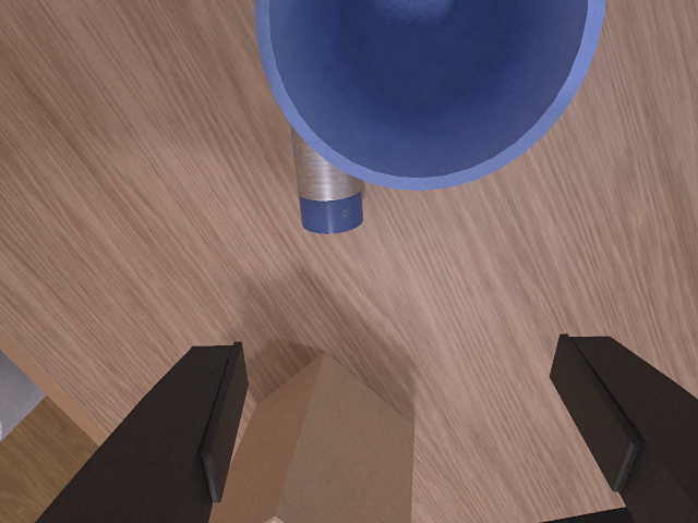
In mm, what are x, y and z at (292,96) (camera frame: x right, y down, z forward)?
(-12, -36, 105)

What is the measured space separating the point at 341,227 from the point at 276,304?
0.072 meters

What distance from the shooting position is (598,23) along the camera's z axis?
8.8cm

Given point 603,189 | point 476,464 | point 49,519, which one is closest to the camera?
point 49,519

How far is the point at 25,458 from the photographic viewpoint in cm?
52.2

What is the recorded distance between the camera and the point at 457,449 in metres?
0.271

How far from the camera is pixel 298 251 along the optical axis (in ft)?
0.739

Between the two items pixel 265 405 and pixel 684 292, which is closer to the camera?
pixel 684 292

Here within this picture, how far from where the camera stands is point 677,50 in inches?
6.49

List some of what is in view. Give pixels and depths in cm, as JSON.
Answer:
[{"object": "mug", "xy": [424, 81], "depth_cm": 17.8}, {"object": "box", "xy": [321, 455], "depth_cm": 20.3}, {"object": "battery", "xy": [325, 192], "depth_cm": 18.1}]

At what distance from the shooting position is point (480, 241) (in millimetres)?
209

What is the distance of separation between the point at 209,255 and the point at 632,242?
190 mm

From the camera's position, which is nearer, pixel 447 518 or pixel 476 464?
pixel 476 464

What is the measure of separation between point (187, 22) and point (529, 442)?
0.262 m

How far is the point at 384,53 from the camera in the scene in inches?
6.91

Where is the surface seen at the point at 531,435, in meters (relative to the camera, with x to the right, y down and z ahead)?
(0.099, 0.094, 0.258)

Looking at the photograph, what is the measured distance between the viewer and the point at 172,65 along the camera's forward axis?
0.634ft

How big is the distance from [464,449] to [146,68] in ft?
0.817
